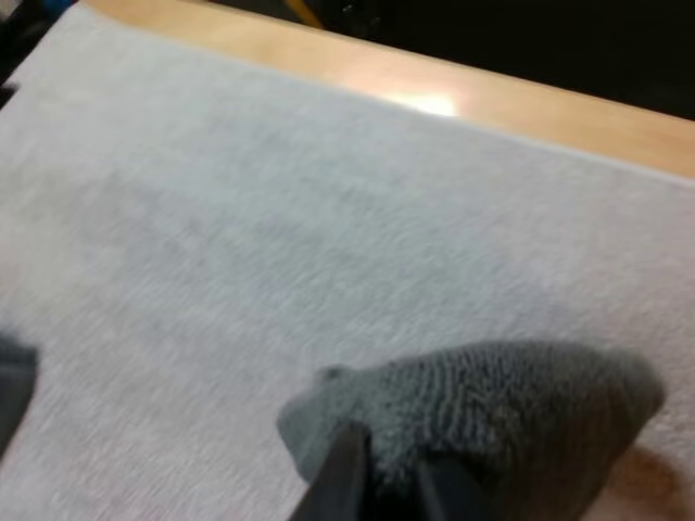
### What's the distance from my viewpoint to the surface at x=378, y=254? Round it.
Roughly 48 cm from the viewpoint.

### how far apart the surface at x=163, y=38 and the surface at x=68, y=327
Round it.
It comes to 29 cm.

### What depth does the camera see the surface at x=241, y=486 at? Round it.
The depth is 43 cm.

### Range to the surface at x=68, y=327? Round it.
About 51 cm from the camera.

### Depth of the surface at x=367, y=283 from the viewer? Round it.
I'd estimate 47 cm.

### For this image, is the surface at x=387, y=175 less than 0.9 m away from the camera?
Yes.

